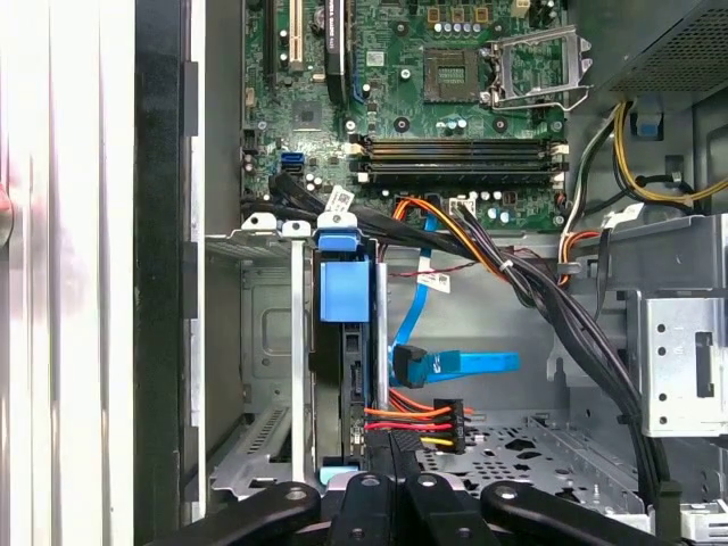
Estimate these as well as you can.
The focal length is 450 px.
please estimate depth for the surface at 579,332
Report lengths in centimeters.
Roughly 24.0 cm from the viewpoint.

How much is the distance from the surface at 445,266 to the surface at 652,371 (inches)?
~5.4 in

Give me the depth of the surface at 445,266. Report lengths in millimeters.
Roughly 302 mm from the viewpoint.

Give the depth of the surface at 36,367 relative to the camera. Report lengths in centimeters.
It's roughly 35.4 cm from the lens.

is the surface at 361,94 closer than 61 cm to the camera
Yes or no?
Yes

